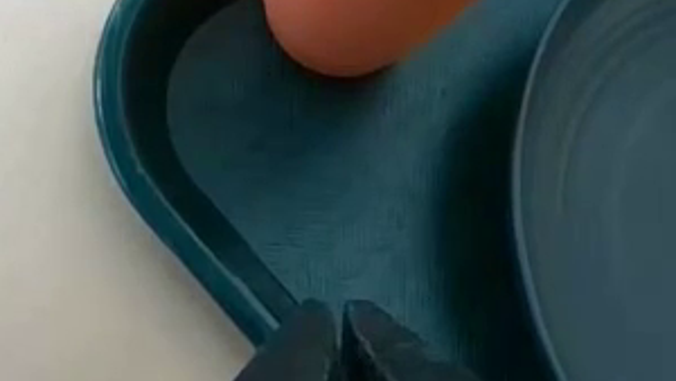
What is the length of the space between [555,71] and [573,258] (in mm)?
67

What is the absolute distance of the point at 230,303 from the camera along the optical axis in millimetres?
216

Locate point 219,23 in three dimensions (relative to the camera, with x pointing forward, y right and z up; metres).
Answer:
(0.259, -0.043, 0.059)

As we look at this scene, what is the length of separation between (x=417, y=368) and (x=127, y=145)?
16.4cm

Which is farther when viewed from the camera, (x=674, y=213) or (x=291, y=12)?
(x=674, y=213)

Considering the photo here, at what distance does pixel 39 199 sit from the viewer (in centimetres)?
23.8

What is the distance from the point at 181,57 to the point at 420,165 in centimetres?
9.2

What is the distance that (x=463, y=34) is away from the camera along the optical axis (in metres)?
0.285

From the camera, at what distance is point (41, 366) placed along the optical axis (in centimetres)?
22.2

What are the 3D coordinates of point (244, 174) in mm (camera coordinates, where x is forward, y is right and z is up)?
(247, -32, 5)

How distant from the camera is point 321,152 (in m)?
0.256

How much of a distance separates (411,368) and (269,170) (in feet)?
0.571

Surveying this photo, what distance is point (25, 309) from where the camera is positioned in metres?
0.226

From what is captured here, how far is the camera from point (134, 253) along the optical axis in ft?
0.791

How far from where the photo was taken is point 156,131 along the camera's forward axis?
23.8cm

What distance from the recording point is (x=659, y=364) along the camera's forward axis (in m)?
0.271

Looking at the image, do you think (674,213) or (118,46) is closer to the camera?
(118,46)

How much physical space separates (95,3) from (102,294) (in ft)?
0.357

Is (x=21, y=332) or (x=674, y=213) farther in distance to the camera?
(x=674, y=213)

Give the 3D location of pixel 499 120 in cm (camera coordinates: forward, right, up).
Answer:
(27.6, 5.8, 2.6)

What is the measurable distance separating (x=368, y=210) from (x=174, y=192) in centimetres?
6.7
